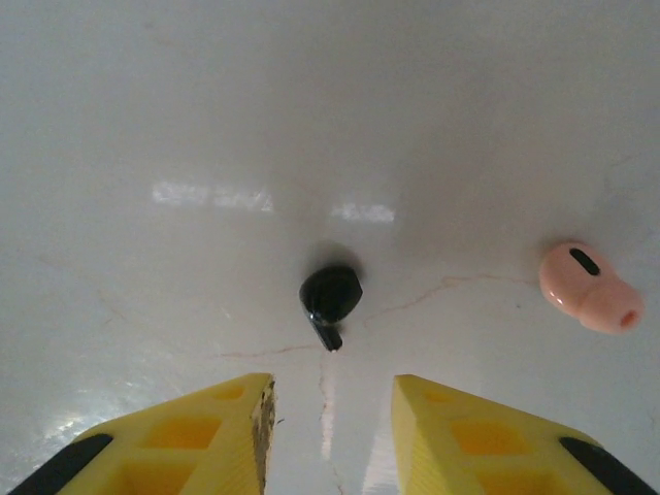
From where the picture was taken, the pale pink earbud near (588, 287) is about 8.8 cm away.
In this image, the depth of the dark earbud near (330, 294) is roughly 10.5 cm.
Seen from the camera, the point at (561, 228) lies at a depth of 9.6 cm.
